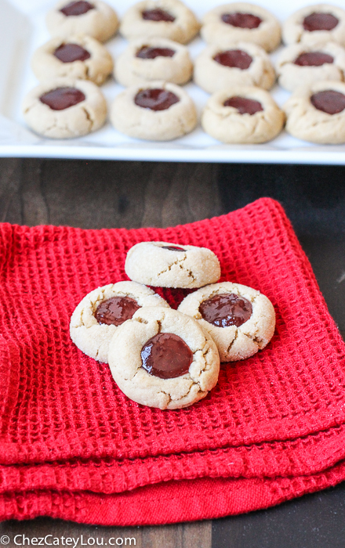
1. Can you tell if the stack of cookies at (167,333) is more than 20 inches away from the camera? Return a boolean.
false
2. what is distance of the jam filling at (226,310) to the camera
A rough figure will do. Answer in a sentence.
The jam filling at (226,310) is at a depth of 16 inches.
3. Camera distance of the golden brown cookie at (163,358)? A rough figure will do. Answer in a sentence.
The golden brown cookie at (163,358) appears at a camera distance of 15 inches.
4. the depth at the spot at (236,397)? A rough figure will do. Answer in a sentence.
The camera sees the spot at (236,397) at a depth of 15 inches.
5. Estimate the distance between the camera and the spot at (314,323). A rough figure will do. Answer in a sentence.
In this image, the depth of the spot at (314,323) is roughly 16 inches.
